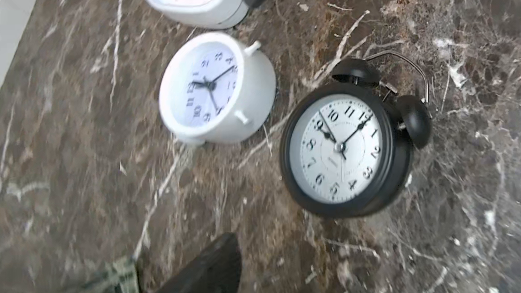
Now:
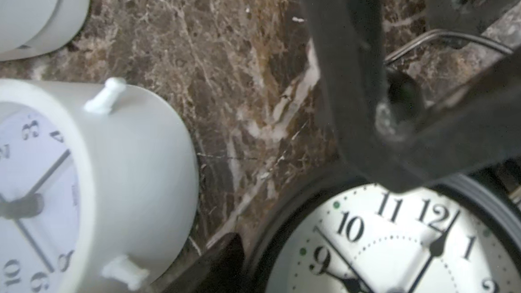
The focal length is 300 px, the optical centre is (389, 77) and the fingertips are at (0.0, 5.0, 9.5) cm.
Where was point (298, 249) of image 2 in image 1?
[311, 119]
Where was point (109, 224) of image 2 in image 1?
[241, 97]
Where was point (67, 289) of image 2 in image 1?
[221, 115]
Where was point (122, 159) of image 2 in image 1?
[251, 75]
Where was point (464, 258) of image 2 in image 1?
[371, 136]
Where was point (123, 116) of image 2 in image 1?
[255, 59]
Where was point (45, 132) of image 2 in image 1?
[224, 58]
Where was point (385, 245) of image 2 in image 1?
[344, 125]
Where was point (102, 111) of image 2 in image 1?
[249, 53]
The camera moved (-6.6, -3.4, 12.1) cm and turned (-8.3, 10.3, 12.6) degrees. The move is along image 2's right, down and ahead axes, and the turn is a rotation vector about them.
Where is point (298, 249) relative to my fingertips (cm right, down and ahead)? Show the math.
Match in image 1: (311, 119)
Lens distortion: small
Without the rotation = (311, 119) rotated by (8.3, -10.3, -12.6) degrees = (259, 100)
Parallax in y = 100 − 249 = -149 px
Pixels from centre = 100 − 77 = 23 px
Depth = (focal length × move down − pixels from centre × move ahead) / parallax = (300 × (-3.4) − 23 × 12.1) / (-149) = (-1020 − 278.3) / (-149) = -1298.3 / (-149) = 8.7 cm
Right of the camera ≈ -2.6 cm
Down from the camera ≈ 4.7 cm
From the fingertips = (right, down, depth) − fingertips = (-2.6, 4.7, 8.7) − (0.0, 5.0, 9.5) = (-2.6, -0.3, -0.8) cm
Between the fingers? maybe
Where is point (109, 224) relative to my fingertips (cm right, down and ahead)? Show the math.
Match in image 1: (241, 97)
Lens distortion: small
Without the rotation = (241, 97) rotated by (8.3, -10.3, -12.6) degrees = (173, 95)
Parallax in y = 95 − 224 = -129 px
Pixels from centre = 95 − 77 = 18 px
Depth = (focal length × move down − pixels from centre × move ahead) / parallax = (300 × (-3.4) − 18 × 12.1) / (-129) = (-1020 − 217.8) / (-129) = -1237.8 / (-129) = 9.6 cm
Right of the camera ≈ -9.0 cm
Down from the camera ≈ 4.4 cm
From the fingertips = (right, down, depth) − fingertips = (-9.0, 4.4, 9.6) − (0.0, 5.0, 9.5) = (-9.0, -0.6, 0.1) cm
Between the fingers? no
